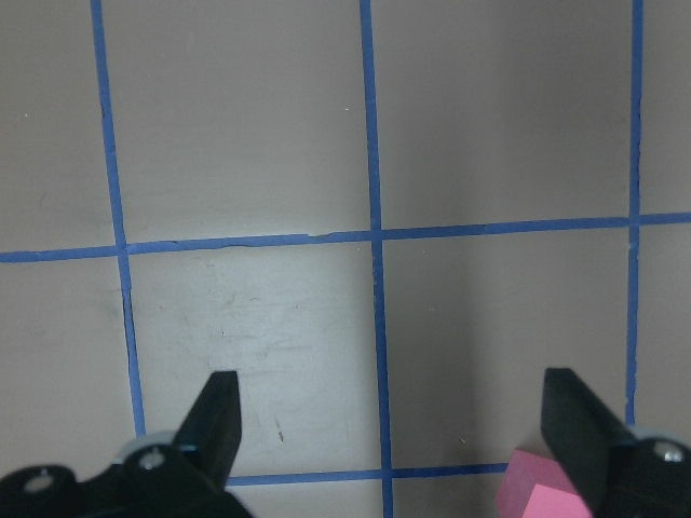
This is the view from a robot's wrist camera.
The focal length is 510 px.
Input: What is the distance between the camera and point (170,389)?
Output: approx. 0.487 m
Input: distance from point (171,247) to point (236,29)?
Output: approx. 0.205 m
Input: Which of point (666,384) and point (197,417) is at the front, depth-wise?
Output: point (197,417)
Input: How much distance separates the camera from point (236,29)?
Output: approx. 0.445 m
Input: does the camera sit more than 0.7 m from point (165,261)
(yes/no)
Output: no
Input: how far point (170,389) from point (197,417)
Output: approx. 0.407 m
